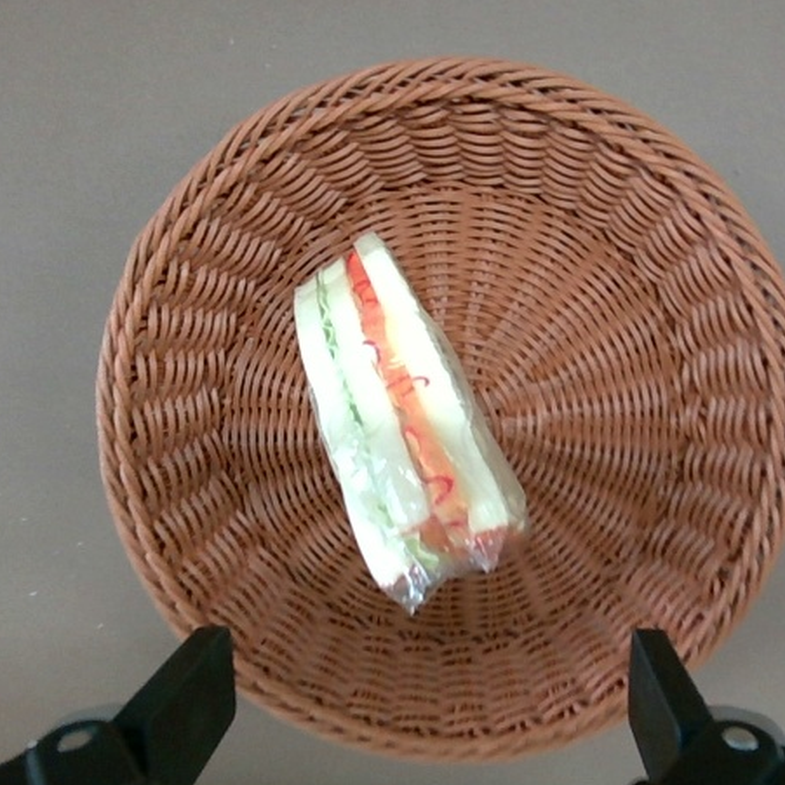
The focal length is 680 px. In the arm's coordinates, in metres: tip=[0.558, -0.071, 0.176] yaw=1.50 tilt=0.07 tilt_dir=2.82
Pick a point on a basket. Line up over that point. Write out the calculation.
Basket: at (604, 288)
Where the gripper would land: (444, 579)
Offset right in the image ≈ 0.071 m
Offset up in the image ≈ 0.099 m
Image right, in the arm's axes = (cos(yaw), sin(yaw)) = (cos(1.50), sin(1.50)) = (0.071, 0.997)
Image up, in the arm's axes = (-sin(yaw), cos(yaw)) = (-0.997, 0.071)
Move = offset right × image right + offset up × image up = 0.071 × (0.071, 0.997) + 0.099 × (-0.997, 0.071) = (-0.094, 0.078) m
New position = tip + move = (0.558, -0.071) + (-0.094, 0.078) = (0.464, 0.007) m
Distance to move = √((-0.094)² + 0.078²) = 0.122 m
Lined up to begin with (within 0.02 m)? 0.122 ≥ 0.02, so no
